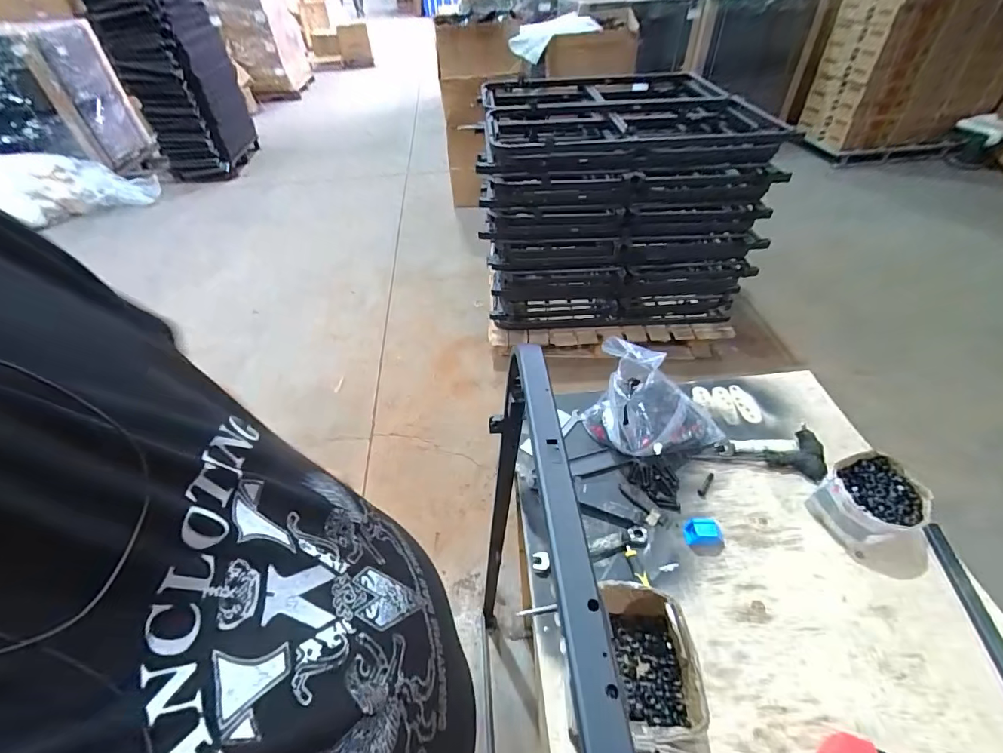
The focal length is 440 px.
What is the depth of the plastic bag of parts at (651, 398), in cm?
77.4
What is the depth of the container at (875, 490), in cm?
66.2
